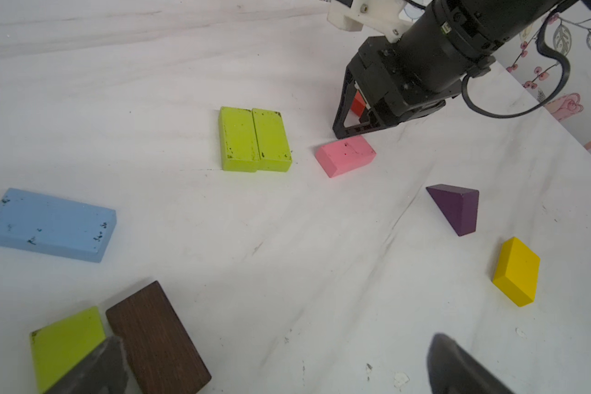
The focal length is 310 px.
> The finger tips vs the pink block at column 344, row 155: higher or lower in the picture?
lower
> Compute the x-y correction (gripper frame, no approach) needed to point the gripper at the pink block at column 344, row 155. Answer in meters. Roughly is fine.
0.07 meters right, 0.03 meters down
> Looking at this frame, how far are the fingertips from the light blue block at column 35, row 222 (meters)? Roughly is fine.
0.16 meters
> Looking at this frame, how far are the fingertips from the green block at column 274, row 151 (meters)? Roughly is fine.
0.20 meters
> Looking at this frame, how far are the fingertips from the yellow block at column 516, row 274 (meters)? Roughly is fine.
0.30 meters
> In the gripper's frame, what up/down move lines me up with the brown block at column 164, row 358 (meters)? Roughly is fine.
0.06 meters down
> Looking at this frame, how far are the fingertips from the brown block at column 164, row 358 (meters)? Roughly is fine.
0.10 meters
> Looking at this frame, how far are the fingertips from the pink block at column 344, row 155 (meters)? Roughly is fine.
0.23 meters
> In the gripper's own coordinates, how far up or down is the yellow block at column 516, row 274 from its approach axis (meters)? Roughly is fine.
0.12 meters down
